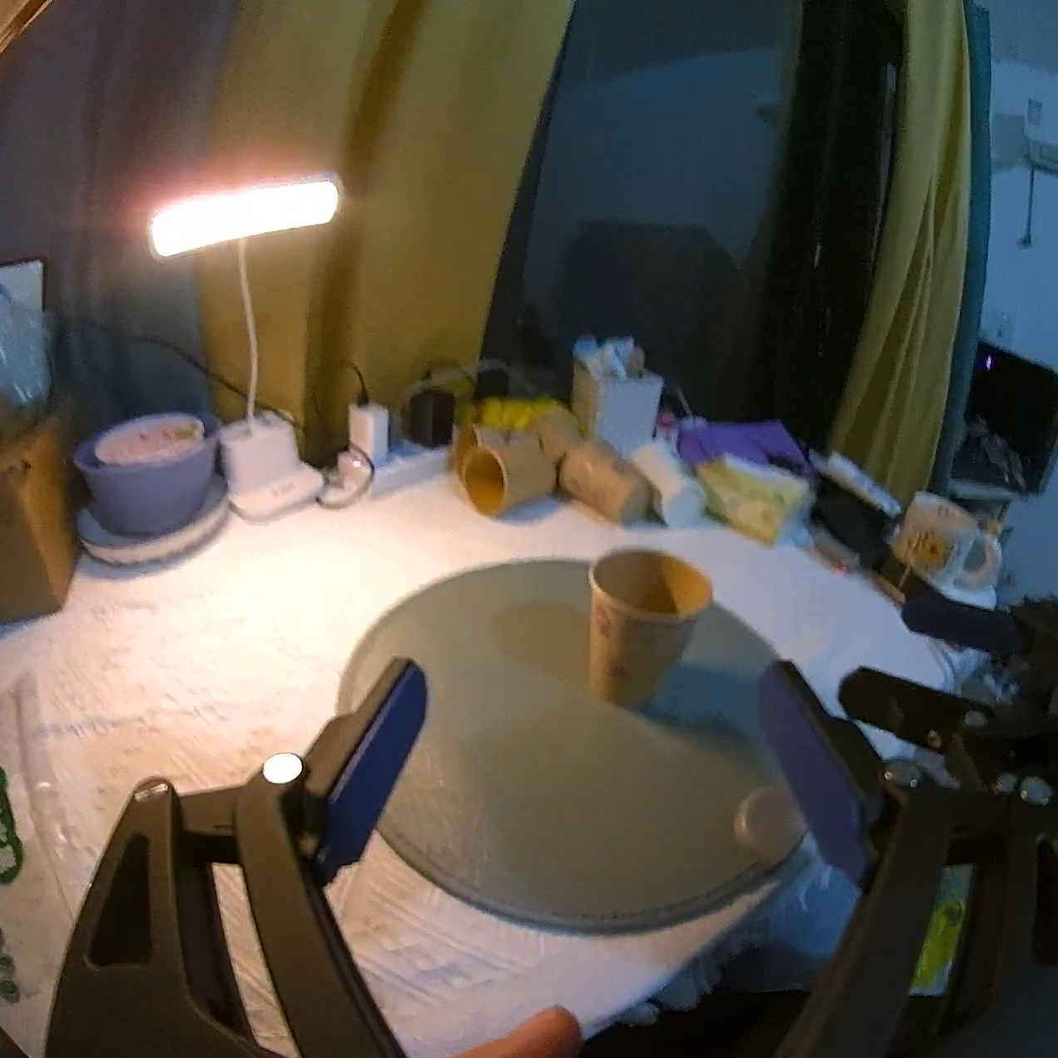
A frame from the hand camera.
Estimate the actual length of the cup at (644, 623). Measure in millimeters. 99 mm
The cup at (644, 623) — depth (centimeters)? 26.4 cm
